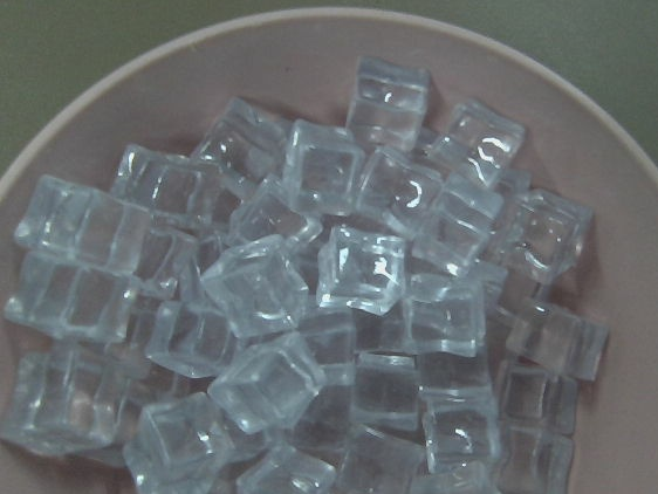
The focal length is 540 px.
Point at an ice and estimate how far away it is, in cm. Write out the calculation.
Position in the image: (389, 103)
Edge pixels: (379, 144), (397, 65)
Span in pixels = √((397 - 379)² + (144 - 65)²) = 81 px
True span ≈ 2.5 cm
Depth = focal length · true span / span in pixels = 540 · 2.5 / 81 = 16.7 cm
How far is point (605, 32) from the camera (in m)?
0.28
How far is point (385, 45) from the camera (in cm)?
16.8
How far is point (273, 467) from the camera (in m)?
0.16
